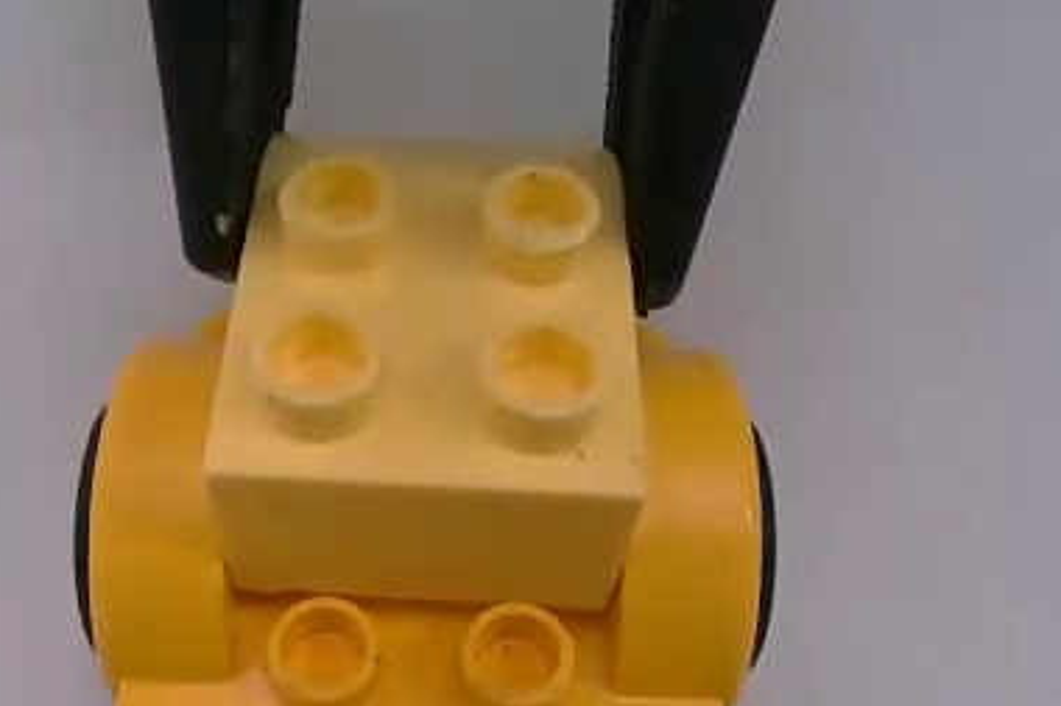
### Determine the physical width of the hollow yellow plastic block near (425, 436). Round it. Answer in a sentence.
I'd estimate 3 centimetres.

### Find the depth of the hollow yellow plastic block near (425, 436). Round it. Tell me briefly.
Somewhere near 8 centimetres.

